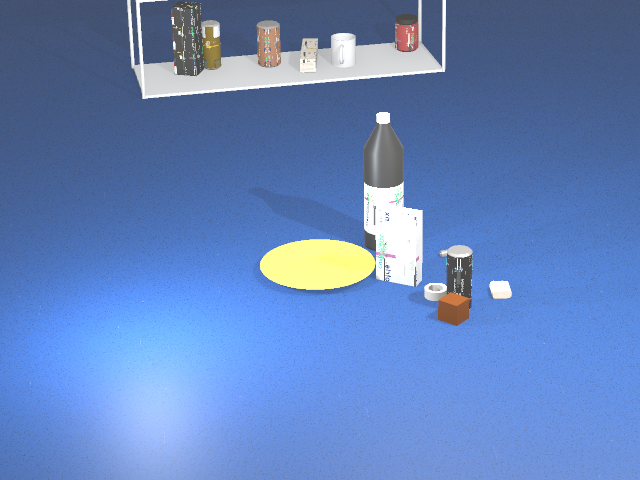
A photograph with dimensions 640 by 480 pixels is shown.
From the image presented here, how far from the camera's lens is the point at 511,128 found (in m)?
4.580

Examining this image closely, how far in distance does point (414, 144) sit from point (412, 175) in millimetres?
204

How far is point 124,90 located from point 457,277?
1616mm

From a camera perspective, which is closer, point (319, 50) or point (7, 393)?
point (7, 393)

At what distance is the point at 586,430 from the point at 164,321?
3.055 ft

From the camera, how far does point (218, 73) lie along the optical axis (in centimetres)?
498.9

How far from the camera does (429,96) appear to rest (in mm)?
4809

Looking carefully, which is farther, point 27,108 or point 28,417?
point 27,108

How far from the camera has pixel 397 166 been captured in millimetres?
3840

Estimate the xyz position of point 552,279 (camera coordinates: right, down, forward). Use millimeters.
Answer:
(501, 85, 3773)

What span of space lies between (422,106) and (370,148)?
940mm

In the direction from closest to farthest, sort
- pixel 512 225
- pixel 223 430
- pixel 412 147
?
pixel 223 430, pixel 512 225, pixel 412 147

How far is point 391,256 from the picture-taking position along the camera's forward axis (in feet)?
12.301

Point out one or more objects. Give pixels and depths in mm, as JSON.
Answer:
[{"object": "bottle", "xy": [381, 174], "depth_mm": 3836}, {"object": "can", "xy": [459, 271], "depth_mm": 3597}]

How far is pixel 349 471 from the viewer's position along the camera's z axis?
309.9 centimetres

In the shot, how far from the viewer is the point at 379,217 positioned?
3724mm

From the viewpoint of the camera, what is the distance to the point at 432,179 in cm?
428.3

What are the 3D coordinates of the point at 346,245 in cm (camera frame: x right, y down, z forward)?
(5.9, 1.2, 391.2)
